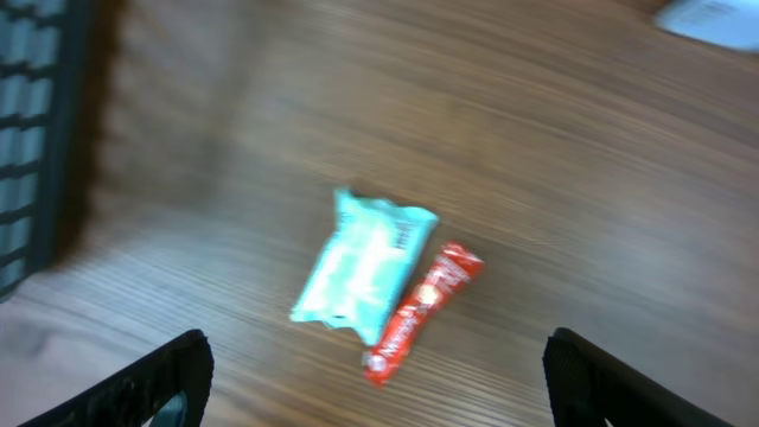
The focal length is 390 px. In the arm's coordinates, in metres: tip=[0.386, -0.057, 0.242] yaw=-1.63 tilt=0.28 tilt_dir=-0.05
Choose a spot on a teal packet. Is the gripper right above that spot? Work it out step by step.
Teal packet: pixel (375, 243)
Going straight down, the gripper lands at: (379, 207)
Error right in the picture ≈ -0.003 m
Error up in the picture ≈ -0.028 m
Picture right, in the arm's axes = (cos(yaw), sin(yaw)) = (cos(-1.63), sin(-1.63)) = (-0.059, -0.998)
Picture up, in the arm's axes = (-sin(yaw), cos(yaw)) = (0.998, -0.059)
Move = error right · picture right + error up · picture up = -0.003 · (-0.059, -0.998) + (-0.028) · (0.998, -0.059) = (-0.028, 0.005) m
Goal = tip + move = (0.386, -0.057) + (-0.028, 0.005) = (0.358, -0.052) m
Distance to move = √((-0.028)² + 0.005²) = 0.028 m
Lined up (within 0.02 m)? 0.028 ≥ 0.02, so no
